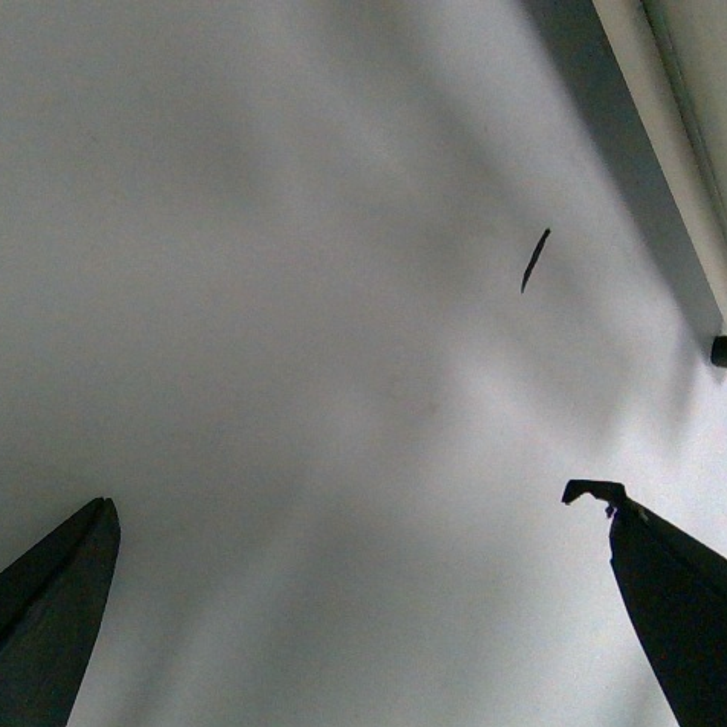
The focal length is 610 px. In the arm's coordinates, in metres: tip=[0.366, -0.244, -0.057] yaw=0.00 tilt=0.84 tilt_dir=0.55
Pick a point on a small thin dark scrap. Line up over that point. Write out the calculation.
Small thin dark scrap: pixel (535, 257)
Spot straight below the gripper: (245, 468)
Offset right in the picture ≈ 0.103 m
Offset up in the picture ≈ 0.048 m
Picture right, in the arm's axes = (cos(yaw), sin(yaw)) = (cos(0.00), sin(0.00)) = (1.000, 0.000)
Picture up, in the arm's axes = (-sin(yaw), cos(yaw)) = (0.000, 1.000)
Move = offset right × picture right + offset up × picture up = 0.103 × (1.000, 0.000) + 0.048 × (0.000, 1.000) = (0.103, 0.048) m
Goal = tip + move = (0.366, -0.244) + (0.103, 0.048) = (0.469, -0.196) m
Distance to move = √(0.103² + 0.048²) = 0.114 m
Lined up before the move (within 0.02 m)? 0.114 ≥ 0.02, so no
